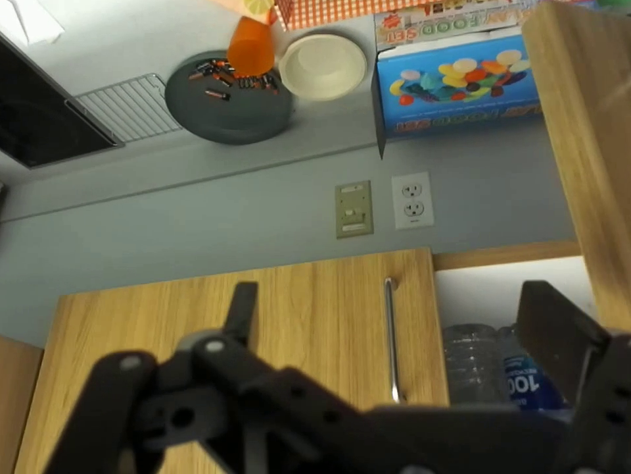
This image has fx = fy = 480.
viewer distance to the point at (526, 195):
83.5 centimeters
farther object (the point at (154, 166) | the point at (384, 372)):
The point at (154, 166)
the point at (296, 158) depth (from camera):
102.7 centimeters
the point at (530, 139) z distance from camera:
87.4 centimeters
